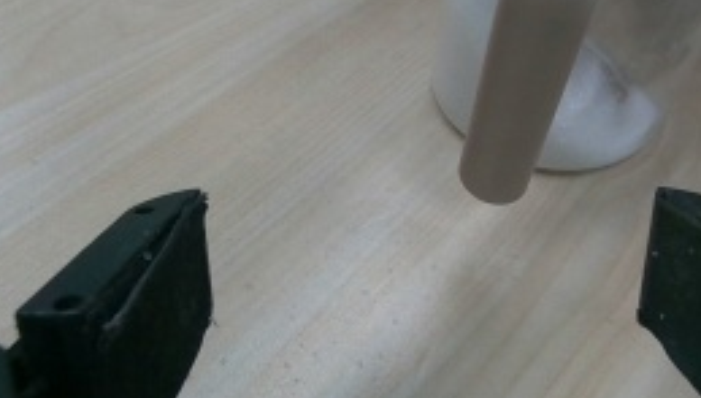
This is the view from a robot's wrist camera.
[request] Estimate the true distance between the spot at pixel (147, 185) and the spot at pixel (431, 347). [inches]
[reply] 3.8
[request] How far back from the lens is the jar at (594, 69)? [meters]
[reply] 0.150
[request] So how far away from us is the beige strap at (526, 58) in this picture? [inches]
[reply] 4.6
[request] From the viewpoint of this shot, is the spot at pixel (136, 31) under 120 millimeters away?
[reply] no
